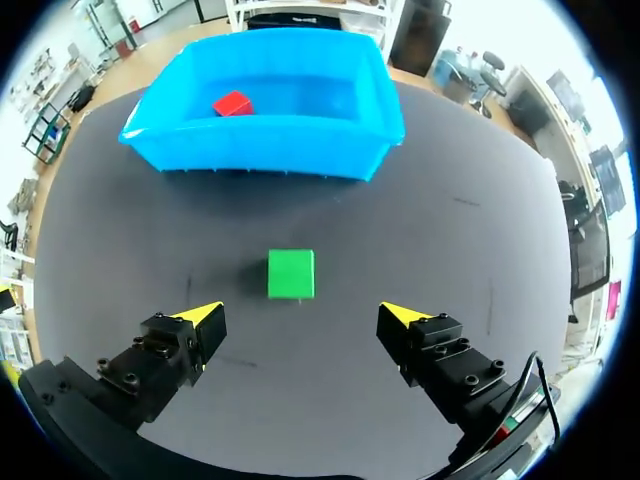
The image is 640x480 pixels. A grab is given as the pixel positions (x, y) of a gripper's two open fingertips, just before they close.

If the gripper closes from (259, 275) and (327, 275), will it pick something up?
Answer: Yes

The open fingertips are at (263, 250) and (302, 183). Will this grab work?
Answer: No

